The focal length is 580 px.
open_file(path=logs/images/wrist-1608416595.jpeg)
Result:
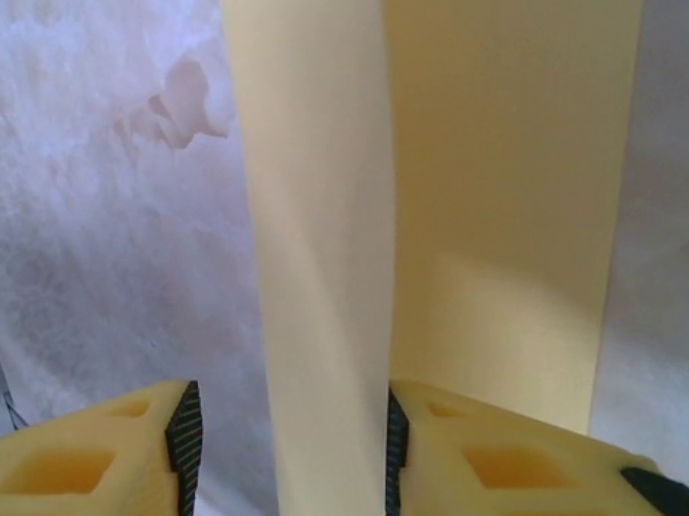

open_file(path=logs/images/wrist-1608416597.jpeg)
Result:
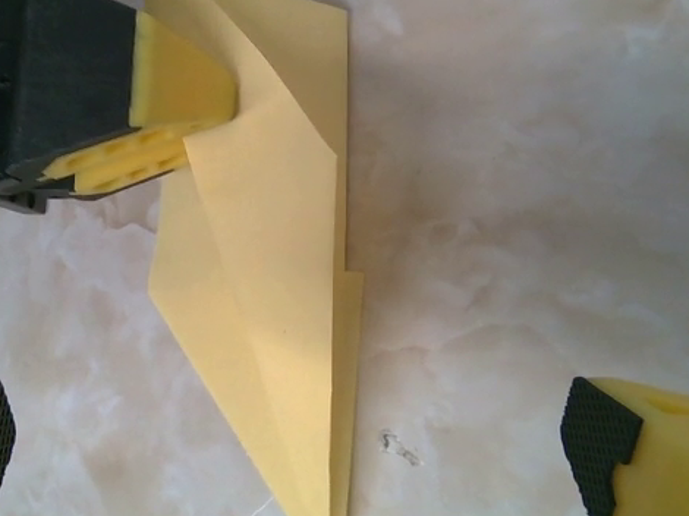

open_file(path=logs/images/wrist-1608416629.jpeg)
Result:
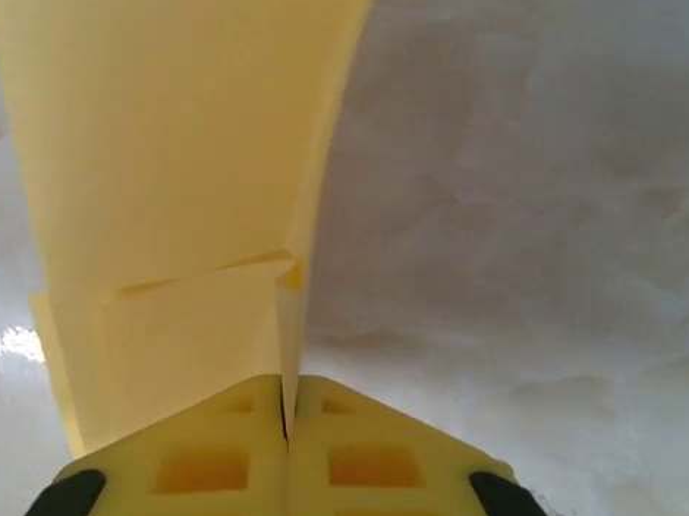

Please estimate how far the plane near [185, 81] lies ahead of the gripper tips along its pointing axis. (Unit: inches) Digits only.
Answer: 1.7
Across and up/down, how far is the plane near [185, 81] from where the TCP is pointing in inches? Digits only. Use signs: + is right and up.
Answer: -0.8, 1.6
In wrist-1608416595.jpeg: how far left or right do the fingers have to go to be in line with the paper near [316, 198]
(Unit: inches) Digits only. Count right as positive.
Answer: 0.3
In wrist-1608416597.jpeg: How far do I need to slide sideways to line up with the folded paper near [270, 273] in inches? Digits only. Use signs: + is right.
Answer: -0.2
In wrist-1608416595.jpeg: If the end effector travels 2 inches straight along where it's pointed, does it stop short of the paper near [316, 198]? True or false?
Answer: true
